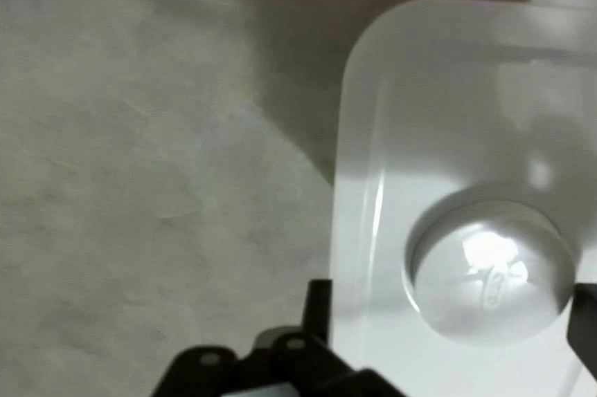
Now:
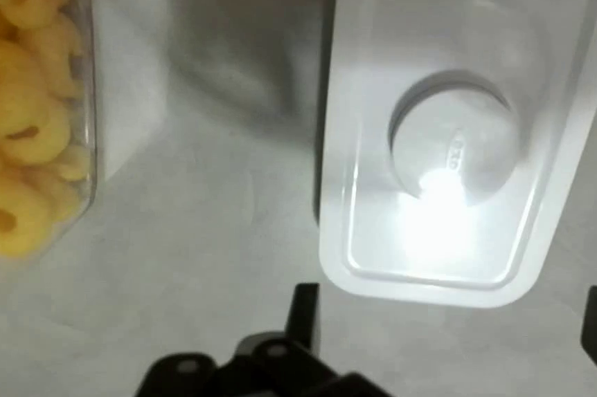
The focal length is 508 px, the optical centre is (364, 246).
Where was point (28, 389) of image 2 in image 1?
hidden
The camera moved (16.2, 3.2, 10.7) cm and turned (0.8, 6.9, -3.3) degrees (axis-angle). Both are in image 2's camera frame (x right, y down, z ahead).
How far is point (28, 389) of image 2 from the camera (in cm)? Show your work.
Same point in image 1: hidden, so can't triangulate
Depth by eye: about 32.0 cm
